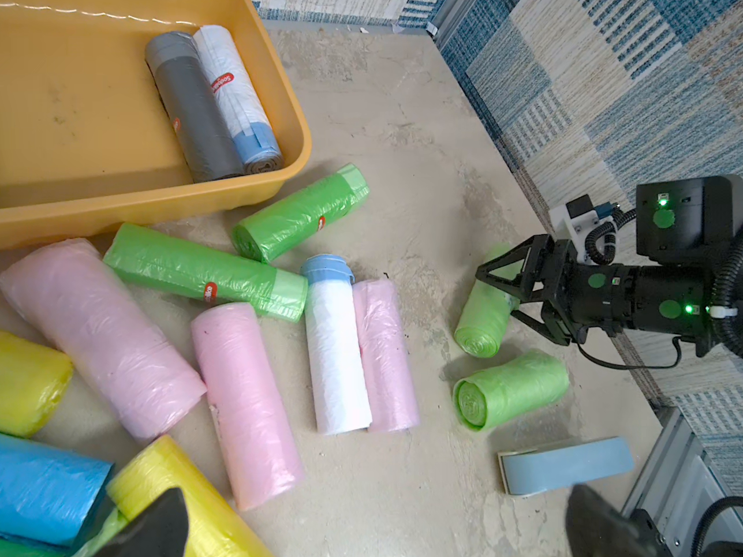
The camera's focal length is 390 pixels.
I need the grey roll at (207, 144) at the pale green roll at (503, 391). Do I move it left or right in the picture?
right
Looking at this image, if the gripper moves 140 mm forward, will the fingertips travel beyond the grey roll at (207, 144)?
no
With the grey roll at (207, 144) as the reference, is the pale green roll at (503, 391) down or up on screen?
down
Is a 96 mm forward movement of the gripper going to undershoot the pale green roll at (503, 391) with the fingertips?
yes
